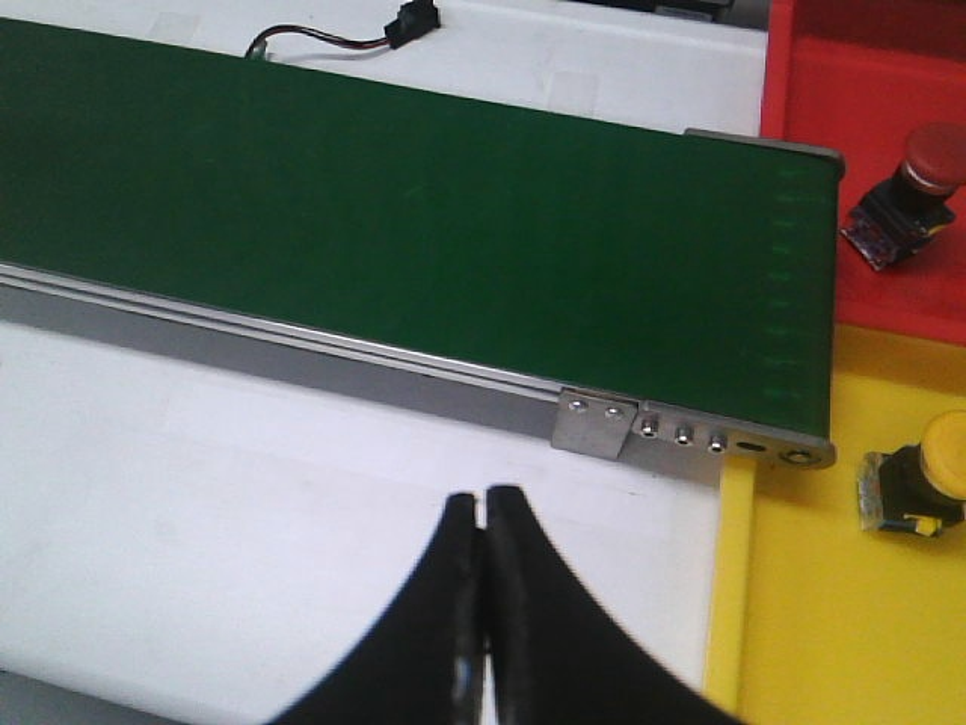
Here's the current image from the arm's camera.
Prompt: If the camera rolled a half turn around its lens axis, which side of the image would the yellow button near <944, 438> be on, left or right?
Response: left

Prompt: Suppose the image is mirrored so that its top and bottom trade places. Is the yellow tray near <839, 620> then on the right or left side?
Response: right

